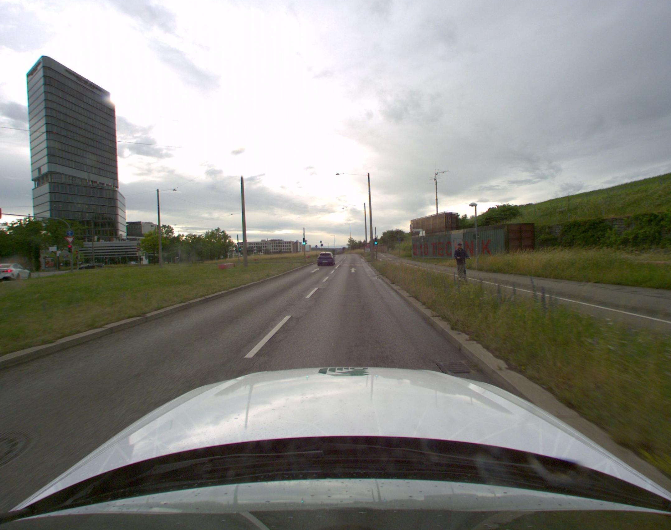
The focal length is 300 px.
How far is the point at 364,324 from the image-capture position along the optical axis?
6.42 metres

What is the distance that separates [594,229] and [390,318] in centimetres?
2296

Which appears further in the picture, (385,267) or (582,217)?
(582,217)

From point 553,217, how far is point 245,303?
29547mm

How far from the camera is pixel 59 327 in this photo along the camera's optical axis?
5750mm

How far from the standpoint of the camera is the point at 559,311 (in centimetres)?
510

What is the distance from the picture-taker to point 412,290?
33.6 feet

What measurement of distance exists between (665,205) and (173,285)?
87.7ft

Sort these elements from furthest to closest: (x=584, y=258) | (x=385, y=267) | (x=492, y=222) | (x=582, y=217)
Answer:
1. (x=492, y=222)
2. (x=582, y=217)
3. (x=385, y=267)
4. (x=584, y=258)

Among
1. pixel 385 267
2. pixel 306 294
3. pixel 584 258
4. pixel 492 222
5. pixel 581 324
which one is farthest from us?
pixel 492 222

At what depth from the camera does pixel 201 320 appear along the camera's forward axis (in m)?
6.94

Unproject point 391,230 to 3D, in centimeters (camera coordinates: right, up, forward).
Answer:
(1293, 786, 6942)

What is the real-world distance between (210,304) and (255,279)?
6794 millimetres

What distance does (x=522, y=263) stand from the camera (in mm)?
15643

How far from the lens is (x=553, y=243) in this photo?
81.6 feet

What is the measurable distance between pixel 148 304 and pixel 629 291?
13.9 metres

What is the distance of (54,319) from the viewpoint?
624cm

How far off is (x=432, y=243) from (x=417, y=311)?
30.7m

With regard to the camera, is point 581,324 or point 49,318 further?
point 49,318

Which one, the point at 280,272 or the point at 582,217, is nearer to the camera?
the point at 280,272

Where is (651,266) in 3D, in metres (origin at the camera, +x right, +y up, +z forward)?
(12.40, -0.04, 11.67)

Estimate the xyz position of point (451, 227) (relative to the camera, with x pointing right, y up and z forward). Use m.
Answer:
(13.42, 4.32, 34.45)

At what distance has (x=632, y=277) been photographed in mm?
10214
